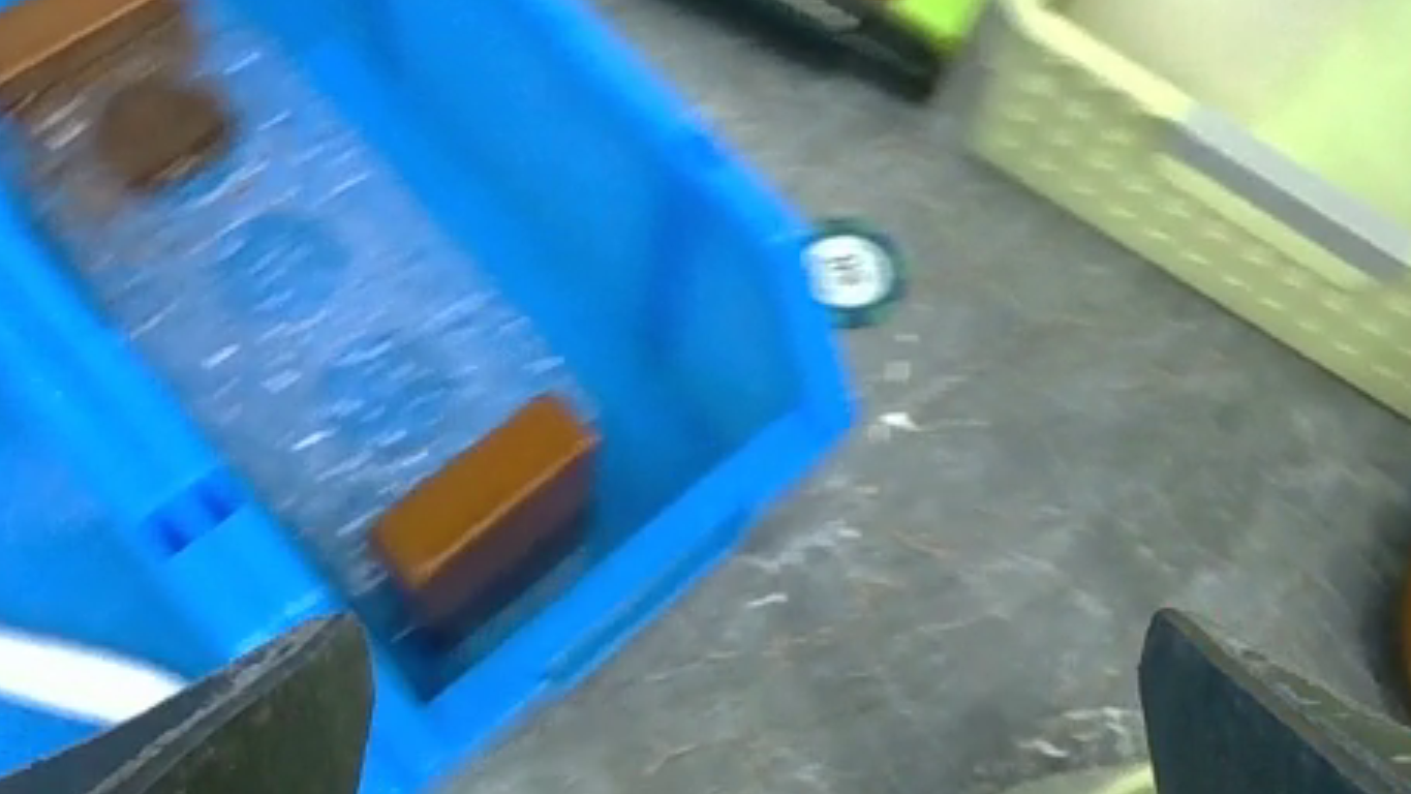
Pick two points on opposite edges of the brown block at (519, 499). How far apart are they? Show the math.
True span ≈ 5.8 cm
Edge pixels: (397, 590), (597, 442)
Span in the image = √((597 - 397)² + (590 - 442)²) = 249 px
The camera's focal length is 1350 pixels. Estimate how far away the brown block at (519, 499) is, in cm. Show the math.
Depth = focal length · true span / span in the image = 1350 · 5.8 / 249 = 31.4 cm
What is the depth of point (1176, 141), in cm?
39.1
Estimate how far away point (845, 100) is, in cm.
47.2
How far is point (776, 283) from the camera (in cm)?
32.8
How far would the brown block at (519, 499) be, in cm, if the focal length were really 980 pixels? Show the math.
Depth = focal length · true span / span in the image = 980 · 5.8 / 249 = 22.8 cm
